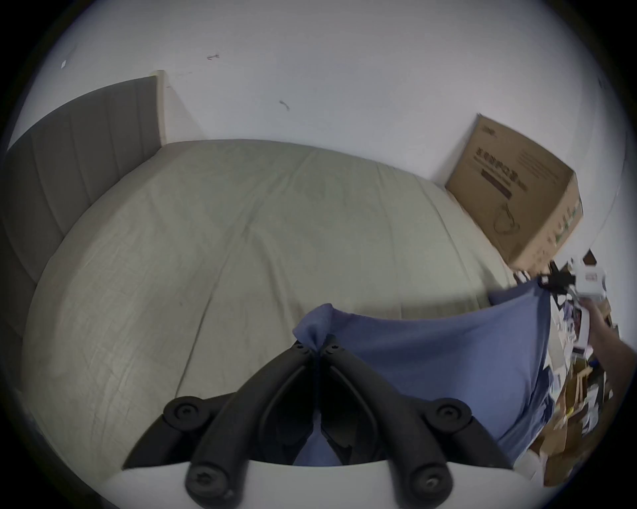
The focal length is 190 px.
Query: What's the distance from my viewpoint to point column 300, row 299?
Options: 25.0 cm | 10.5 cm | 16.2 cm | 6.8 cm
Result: 25.0 cm
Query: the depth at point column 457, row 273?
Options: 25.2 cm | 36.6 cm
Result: 36.6 cm
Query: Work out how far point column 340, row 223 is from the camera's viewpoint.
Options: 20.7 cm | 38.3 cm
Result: 38.3 cm
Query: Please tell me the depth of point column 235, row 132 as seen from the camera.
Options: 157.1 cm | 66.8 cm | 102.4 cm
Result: 66.8 cm
